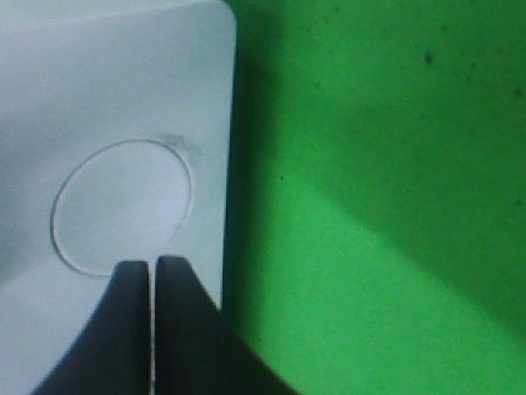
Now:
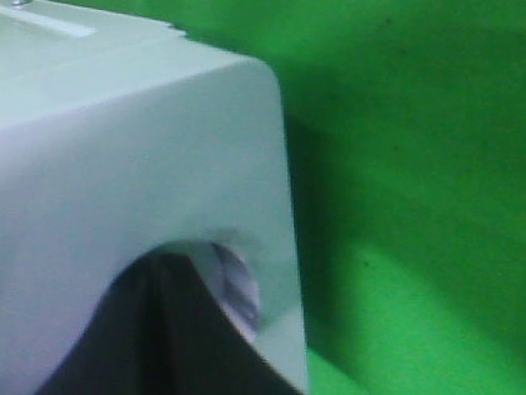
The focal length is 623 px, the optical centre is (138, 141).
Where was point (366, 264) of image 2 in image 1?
[281, 178]
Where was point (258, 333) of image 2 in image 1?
[188, 221]
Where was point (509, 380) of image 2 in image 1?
[370, 271]
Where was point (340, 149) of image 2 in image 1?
[277, 83]
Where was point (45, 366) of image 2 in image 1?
[20, 224]
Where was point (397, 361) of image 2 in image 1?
[293, 256]
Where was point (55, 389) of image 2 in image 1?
on the gripper
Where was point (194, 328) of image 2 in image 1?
on the gripper
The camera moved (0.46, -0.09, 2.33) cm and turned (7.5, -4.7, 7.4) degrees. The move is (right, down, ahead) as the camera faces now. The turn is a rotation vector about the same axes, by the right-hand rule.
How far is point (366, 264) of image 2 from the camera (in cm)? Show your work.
Same point in image 1: (281, 178)
Lens distortion: small
With the camera's turn undone = (281, 178) rotated by (-7.5, 4.7, -7.4) degrees = (348, 240)
Shift in y = 240 - 264 = -24 px
Pixels from centre = 240 - 141 = 99 px
Depth = (focal length × move down - pixels from centre × move ahead) / shift = (623 × (-0.09) - 99 × 2.33) / (-24) = (-56.07 - 230.67) / (-24) = -286.74 / (-24) = 11.9 cm
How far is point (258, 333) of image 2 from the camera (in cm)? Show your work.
Same point in image 1: (188, 221)
Lens distortion: small
With the camera's turn undone = (188, 221) rotated by (-7.5, 4.7, -7.4) degrees = (257, 296)
Shift in y = 296 - 333 = -37 px
Pixels from centre = 296 - 141 = 155 px
Depth = (focal length × move down - pixels from centre × move ahead) / shift = (623 × (-0.09) - 155 × 2.33) / (-37) = (-56.07 - 361.15) / (-37) = -417.22 / (-37) = 11.3 cm
